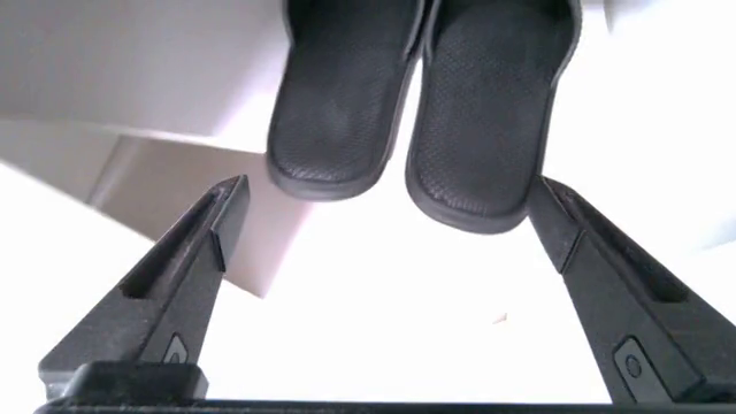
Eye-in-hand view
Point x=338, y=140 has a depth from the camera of 17.6 cm.
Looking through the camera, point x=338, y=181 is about 17.0 cm away.
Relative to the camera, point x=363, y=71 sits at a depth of 18.5 cm.
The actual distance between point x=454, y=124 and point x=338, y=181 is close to 5.8 cm.
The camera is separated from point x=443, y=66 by 17.5 cm.
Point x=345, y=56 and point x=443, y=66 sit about 4.9 cm from each other.
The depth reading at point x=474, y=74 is 17.4 cm.
